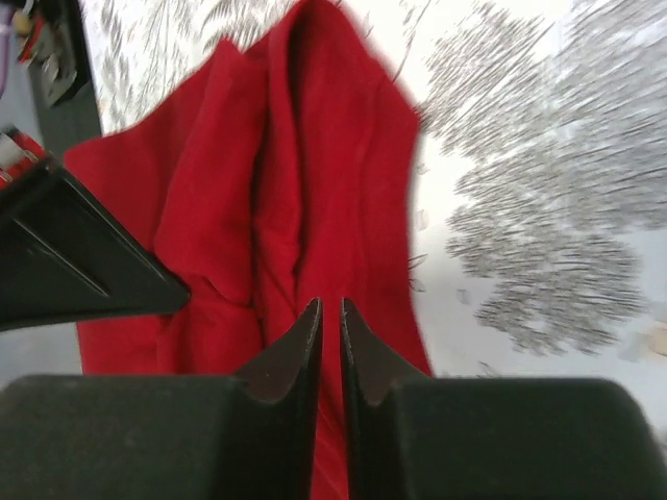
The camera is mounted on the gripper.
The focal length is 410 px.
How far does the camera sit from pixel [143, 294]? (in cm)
18.3 centimeters
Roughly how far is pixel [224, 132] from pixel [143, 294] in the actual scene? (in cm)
8.1 centimeters
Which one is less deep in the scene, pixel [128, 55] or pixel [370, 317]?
Pixel [370, 317]
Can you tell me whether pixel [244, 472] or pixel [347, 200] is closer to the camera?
Pixel [244, 472]
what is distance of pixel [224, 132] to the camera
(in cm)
17.3 centimeters
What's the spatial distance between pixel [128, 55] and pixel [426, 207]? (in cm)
24.0 centimeters
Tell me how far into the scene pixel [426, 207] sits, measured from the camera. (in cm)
15.7 centimeters
